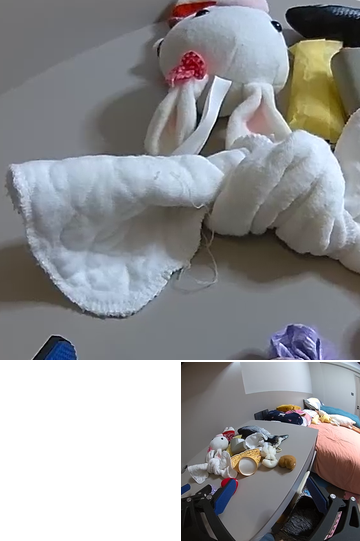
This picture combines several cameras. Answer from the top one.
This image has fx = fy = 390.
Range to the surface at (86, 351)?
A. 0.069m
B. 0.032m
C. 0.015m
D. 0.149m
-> D.
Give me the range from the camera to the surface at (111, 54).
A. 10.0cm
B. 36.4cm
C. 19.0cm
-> B.
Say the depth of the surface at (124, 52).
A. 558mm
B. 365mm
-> B.
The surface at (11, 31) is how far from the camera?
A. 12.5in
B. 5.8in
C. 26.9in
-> A.
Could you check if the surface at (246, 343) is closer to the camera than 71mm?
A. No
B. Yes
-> A.
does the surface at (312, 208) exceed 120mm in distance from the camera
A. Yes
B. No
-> A.
